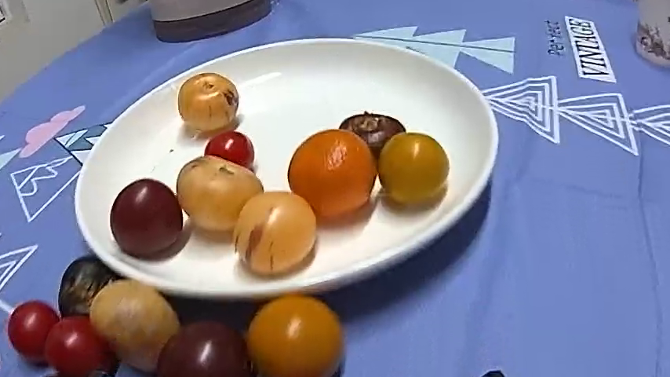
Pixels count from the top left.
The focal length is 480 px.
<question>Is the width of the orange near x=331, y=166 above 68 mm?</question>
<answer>no</answer>
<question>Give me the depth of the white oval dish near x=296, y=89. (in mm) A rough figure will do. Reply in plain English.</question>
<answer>That's 361 mm.</answer>
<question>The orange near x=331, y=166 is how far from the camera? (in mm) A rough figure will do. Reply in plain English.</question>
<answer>About 231 mm from the camera.</answer>
